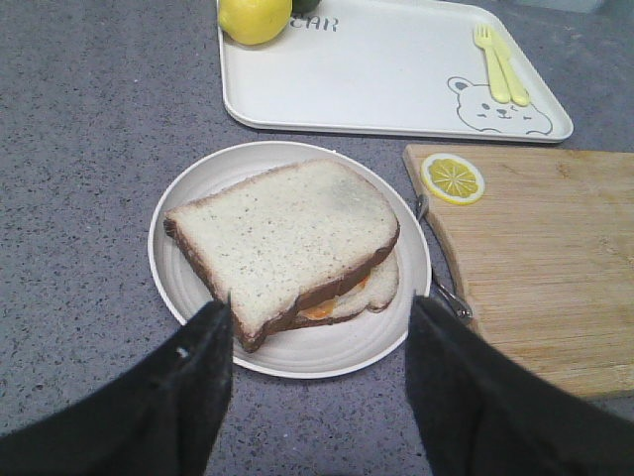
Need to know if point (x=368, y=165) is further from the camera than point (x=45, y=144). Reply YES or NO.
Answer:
YES.
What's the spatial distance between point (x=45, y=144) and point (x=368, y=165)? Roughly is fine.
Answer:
11 inches.
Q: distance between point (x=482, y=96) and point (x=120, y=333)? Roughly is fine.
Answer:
18 inches.
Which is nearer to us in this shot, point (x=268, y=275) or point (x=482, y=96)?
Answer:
Point (x=268, y=275).
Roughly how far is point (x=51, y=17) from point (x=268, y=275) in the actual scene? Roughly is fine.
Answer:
15 inches.
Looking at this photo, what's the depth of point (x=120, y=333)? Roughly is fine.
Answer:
12 inches.
